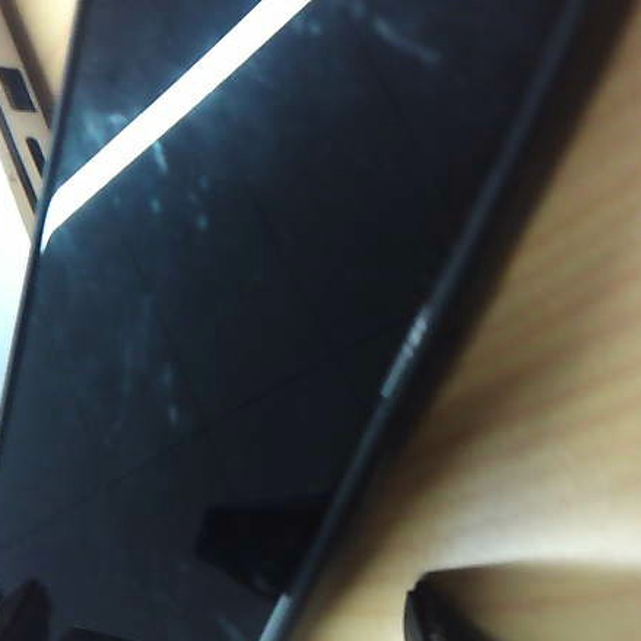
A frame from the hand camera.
<question>How far forward must the end effector still travel before its fingertips draw level with the phone? Tell me briefly.</question>
<answer>Something like 1.9 cm.</answer>
<question>How far do the fingertips need to slide left or right to match up with the phone? Tell me briefly.</question>
<answer>Probably 0.8 cm to the right.</answer>
